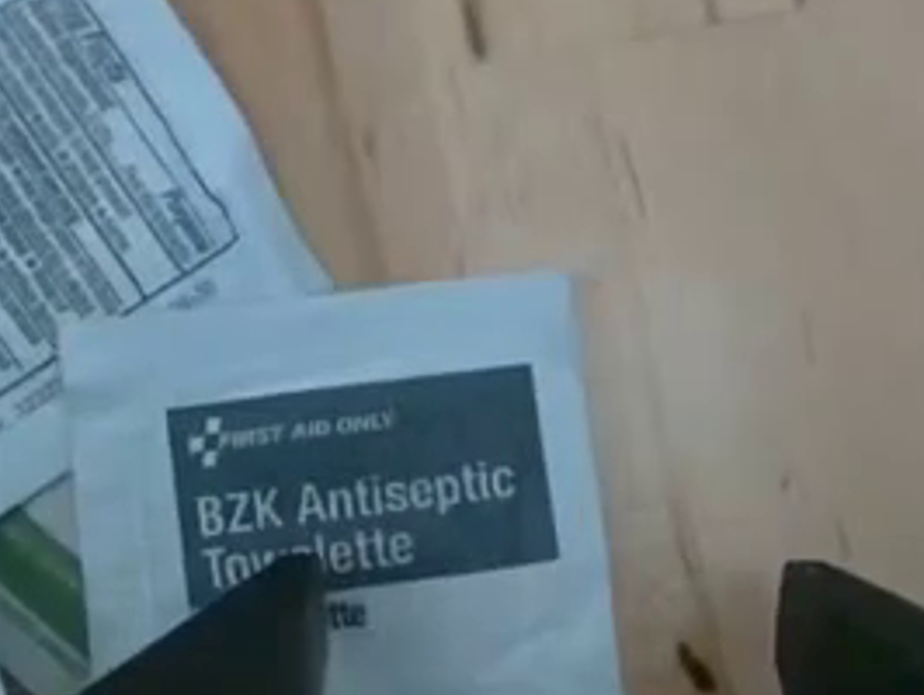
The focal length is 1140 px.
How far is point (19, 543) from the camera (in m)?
0.113
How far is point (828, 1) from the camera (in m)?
0.127
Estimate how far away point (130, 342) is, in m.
0.116
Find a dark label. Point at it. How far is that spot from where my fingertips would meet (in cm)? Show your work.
Where the fingertips would meet: pixel (556, 604), depth ≈ 10.9 cm
Dark label: pixel (380, 477), depth ≈ 11.6 cm
Forward = object depth − fingertip depth = 11.6 − 10.9 = 0.7 cm
Right of the fingertips ≈ -1.7 cm
Down from the fingertips ≈ -1.2 cm
Total distance = √(forward² + right² + down²) = √(0.7² + (-1.7)² + (-1.2)²) = 2.2 cm
